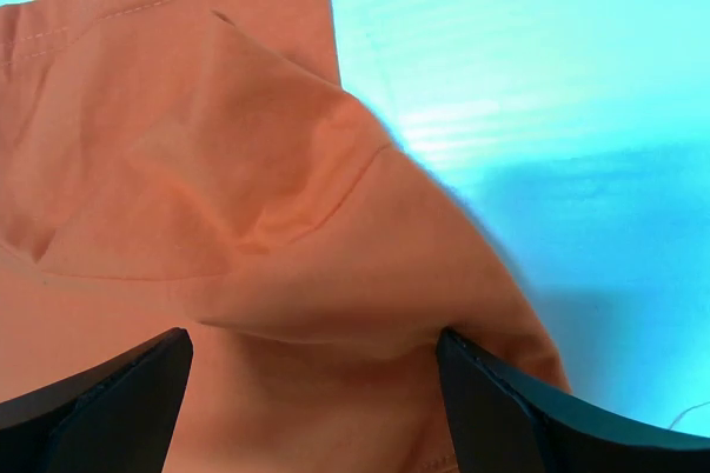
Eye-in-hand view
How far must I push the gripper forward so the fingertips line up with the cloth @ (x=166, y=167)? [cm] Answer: Roughly 5.6 centimeters.
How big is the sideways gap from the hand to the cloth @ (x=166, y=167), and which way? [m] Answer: Best guess: 0.054 meters left.
